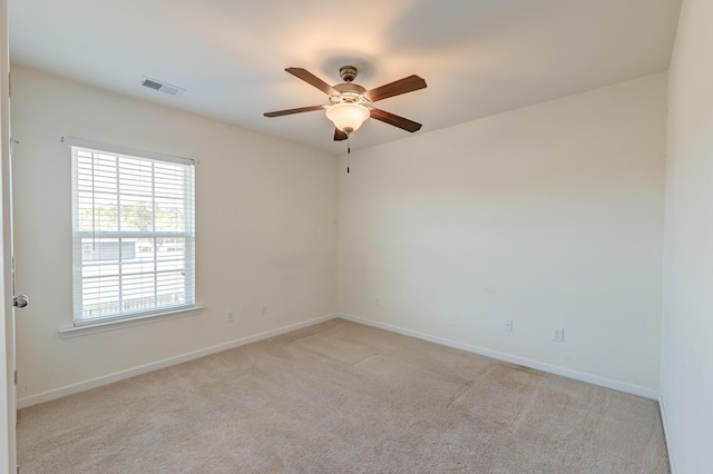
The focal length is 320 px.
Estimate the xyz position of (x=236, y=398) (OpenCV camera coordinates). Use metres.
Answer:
(-0.95, 1.29, 2.53)

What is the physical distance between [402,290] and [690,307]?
9.38 ft

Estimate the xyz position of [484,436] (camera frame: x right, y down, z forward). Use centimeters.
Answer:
(83, 130, 208)

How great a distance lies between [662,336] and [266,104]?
3.77 metres

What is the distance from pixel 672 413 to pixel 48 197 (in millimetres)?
4475

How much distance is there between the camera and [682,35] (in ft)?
5.82

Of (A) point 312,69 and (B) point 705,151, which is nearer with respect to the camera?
(B) point 705,151

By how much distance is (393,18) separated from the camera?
1823 mm

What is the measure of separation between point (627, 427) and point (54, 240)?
4408 mm

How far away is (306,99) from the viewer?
287cm

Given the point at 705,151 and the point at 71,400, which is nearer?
the point at 705,151

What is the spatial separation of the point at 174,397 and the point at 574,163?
154 inches

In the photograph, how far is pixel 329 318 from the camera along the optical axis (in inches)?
187

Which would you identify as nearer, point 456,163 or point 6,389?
point 6,389

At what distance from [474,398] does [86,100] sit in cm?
400

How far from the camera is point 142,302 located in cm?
299

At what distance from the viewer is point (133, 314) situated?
2918 mm

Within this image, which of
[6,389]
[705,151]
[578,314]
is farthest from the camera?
[578,314]

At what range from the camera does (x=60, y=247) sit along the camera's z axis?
100.0 inches

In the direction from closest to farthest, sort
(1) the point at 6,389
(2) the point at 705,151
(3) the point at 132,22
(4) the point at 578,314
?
(1) the point at 6,389, (2) the point at 705,151, (3) the point at 132,22, (4) the point at 578,314

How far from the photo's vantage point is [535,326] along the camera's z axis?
3.10 m

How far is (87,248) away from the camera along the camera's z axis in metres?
2.66

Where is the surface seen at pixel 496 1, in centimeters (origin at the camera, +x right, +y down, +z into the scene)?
(74, -125, 169)
